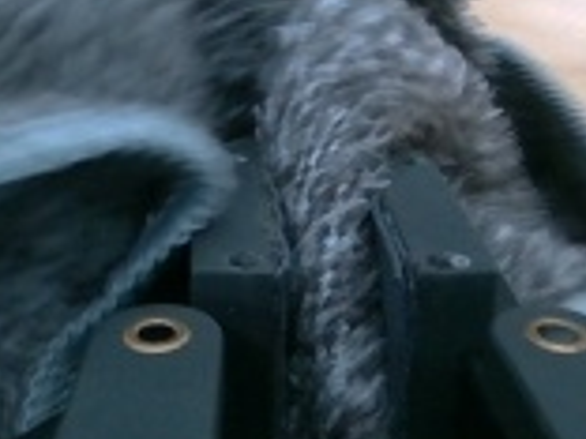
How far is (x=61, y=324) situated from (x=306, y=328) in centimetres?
2.6

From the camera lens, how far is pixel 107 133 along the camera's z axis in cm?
7.8

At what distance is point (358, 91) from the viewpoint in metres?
0.096

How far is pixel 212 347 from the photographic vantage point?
2.75 inches

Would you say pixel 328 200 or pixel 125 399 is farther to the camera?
pixel 328 200

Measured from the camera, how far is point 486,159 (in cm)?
11.6

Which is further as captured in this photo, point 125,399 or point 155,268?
point 155,268

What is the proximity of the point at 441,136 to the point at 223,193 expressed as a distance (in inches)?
1.37

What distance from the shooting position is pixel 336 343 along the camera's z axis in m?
0.084

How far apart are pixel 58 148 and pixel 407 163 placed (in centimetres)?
4.1

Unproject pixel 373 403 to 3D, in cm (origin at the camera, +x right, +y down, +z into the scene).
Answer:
(0.8, 1.8, 8.3)

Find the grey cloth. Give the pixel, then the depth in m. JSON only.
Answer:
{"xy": [200, 159], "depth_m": 0.082}

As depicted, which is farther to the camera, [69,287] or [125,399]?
[69,287]

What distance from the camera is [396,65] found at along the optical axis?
101 millimetres

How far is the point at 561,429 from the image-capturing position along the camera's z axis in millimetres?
62

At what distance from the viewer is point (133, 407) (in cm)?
6.3

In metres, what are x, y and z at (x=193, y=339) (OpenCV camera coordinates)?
(-0.009, 0.010, 0.071)
